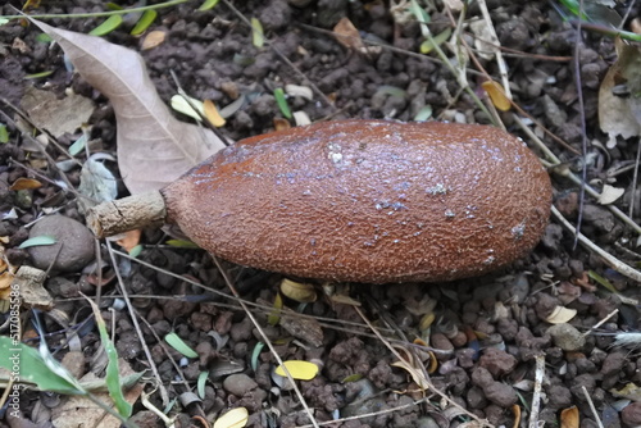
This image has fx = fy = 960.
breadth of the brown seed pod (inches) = 2
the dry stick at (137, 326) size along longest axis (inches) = 2
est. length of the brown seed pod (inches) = 5
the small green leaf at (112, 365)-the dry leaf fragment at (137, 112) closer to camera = small green leaf
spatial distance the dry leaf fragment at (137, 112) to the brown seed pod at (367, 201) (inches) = 4
